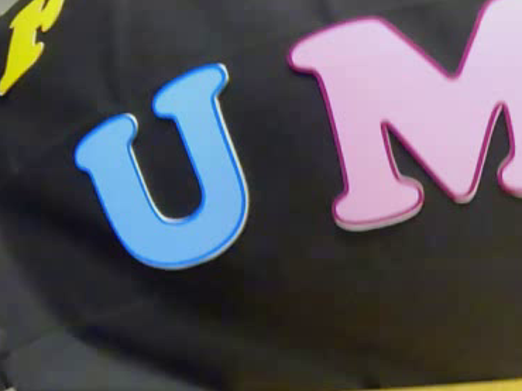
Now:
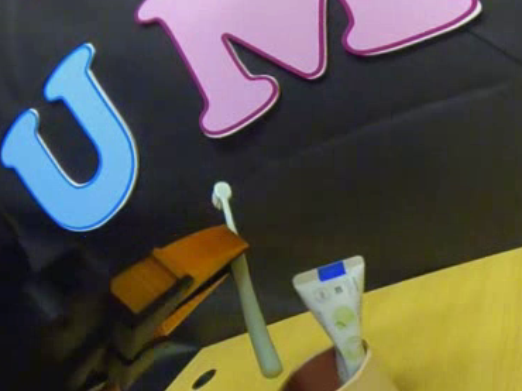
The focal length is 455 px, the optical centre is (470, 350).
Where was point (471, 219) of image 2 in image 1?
out of view
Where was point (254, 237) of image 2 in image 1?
[341, 320]
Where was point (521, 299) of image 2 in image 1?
out of view
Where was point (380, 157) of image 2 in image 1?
[488, 282]
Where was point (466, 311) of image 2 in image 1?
out of view
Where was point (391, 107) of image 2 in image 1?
[514, 243]
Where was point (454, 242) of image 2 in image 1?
out of view
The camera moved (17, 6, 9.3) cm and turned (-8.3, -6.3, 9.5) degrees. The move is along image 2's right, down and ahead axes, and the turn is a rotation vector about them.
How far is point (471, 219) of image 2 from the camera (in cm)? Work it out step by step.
Match in image 1: out of view, so can't triangulate
Estimated depth ≈ 54.8 cm
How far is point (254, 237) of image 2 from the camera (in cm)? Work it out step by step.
Match in image 1: (341, 320)
Lens distortion: too large to triangulate
Estimated depth ≈ 57.5 cm
